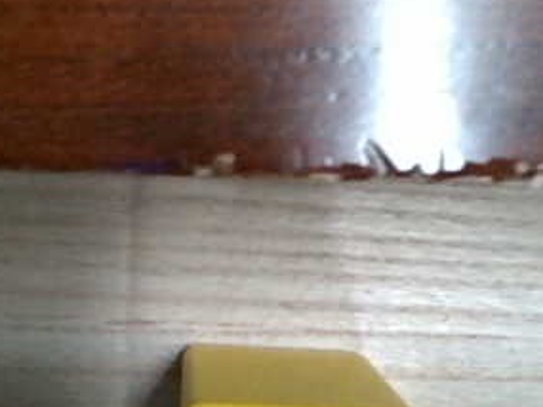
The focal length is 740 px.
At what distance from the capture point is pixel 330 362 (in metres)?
0.18

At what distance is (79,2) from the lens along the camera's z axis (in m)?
0.10

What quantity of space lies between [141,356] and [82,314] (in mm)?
19

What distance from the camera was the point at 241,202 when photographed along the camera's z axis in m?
0.19

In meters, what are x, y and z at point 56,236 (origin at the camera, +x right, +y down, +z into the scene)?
(-0.055, 0.009, 0.185)

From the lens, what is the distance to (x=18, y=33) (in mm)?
99

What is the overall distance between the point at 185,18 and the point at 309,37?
17mm

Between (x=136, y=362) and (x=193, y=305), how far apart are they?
0.84 inches

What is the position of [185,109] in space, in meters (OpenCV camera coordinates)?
(-0.012, -0.013, 0.102)

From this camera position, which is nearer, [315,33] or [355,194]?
[315,33]

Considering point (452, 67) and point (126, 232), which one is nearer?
point (452, 67)

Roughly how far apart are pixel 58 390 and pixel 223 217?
0.206 feet

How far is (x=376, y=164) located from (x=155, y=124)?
0.103ft

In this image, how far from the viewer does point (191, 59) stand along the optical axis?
10.2 cm

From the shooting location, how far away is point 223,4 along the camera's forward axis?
0.10 m

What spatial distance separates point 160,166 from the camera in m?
0.10

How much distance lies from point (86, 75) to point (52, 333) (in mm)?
105

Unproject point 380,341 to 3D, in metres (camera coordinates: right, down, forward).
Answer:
(0.029, 0.037, 0.197)

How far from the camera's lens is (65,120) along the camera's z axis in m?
0.10

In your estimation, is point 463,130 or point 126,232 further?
point 126,232

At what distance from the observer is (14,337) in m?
0.19
